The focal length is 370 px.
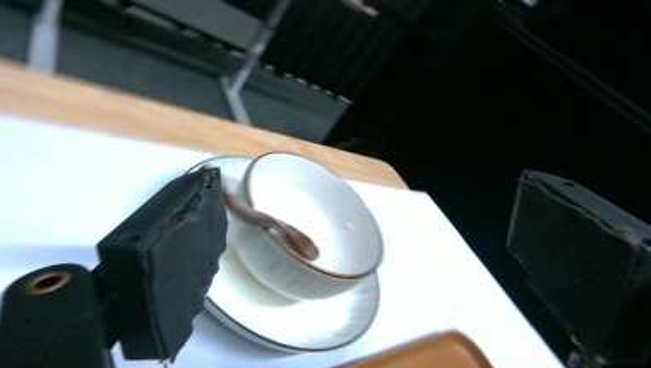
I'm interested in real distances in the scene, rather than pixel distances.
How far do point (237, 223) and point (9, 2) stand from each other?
1802 mm

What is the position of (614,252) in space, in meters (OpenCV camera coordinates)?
(0.054, 0.013, 0.067)

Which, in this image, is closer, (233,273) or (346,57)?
(233,273)

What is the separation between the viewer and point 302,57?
246.2 cm

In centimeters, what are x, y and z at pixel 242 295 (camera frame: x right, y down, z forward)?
(-5.7, 7.6, 25.7)

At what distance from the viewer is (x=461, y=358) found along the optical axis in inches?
14.06

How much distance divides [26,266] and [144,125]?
0.197 metres

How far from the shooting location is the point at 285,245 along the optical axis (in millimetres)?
219

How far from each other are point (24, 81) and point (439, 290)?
1.502 feet

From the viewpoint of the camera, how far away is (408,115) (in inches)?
59.60

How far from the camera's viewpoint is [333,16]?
2325 millimetres

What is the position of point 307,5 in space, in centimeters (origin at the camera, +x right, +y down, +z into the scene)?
(-10.9, -107.9, 223.1)

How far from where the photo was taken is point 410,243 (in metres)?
0.475

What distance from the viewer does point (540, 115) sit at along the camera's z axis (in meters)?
1.163

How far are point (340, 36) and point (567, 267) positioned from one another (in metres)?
2.555

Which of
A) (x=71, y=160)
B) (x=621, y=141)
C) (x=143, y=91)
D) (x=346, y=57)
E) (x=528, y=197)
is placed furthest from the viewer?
(x=346, y=57)

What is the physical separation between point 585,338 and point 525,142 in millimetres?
1269

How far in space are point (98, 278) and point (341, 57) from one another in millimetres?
2638

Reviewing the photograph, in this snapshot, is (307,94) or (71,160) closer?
(71,160)

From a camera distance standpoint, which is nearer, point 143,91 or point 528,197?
point 528,197

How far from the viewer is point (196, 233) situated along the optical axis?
8.0 centimetres

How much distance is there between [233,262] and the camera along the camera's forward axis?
27.3cm

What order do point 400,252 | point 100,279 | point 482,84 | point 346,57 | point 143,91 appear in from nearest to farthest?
1. point 100,279
2. point 400,252
3. point 482,84
4. point 143,91
5. point 346,57
